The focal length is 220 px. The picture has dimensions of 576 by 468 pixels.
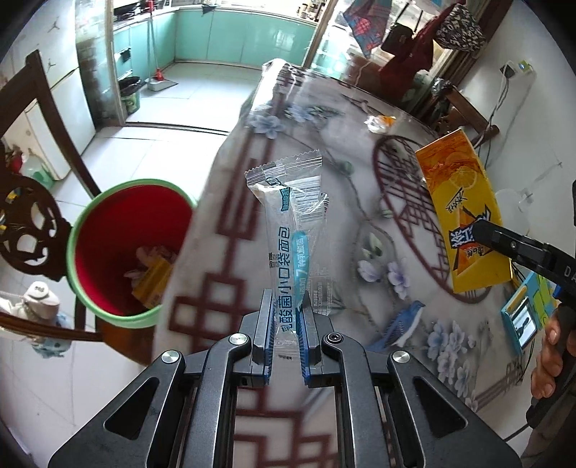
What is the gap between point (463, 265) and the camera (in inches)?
5.24

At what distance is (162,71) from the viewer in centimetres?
164.4

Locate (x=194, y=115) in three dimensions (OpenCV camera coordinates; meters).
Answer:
(-0.677, -0.913, 1.385)

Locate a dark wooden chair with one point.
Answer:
[32, 215]

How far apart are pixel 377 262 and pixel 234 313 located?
0.613ft

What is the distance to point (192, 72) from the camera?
1718mm

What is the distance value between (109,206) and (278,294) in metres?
0.379

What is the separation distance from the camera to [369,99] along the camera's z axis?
540 millimetres

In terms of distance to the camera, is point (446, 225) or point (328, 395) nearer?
point (446, 225)

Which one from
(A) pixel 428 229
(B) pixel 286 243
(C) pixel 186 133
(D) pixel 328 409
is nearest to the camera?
(B) pixel 286 243

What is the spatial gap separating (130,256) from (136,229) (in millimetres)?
77

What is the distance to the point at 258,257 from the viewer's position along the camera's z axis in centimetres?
22.9

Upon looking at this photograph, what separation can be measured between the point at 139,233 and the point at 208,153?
39.01 inches

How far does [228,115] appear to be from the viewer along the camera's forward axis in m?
1.468

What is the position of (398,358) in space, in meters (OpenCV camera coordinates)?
(0.040, 0.043, 0.062)

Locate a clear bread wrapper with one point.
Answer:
(293, 230)

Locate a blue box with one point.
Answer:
(525, 313)

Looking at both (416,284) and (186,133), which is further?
(186,133)

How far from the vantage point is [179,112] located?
1371 millimetres

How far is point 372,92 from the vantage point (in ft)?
3.080
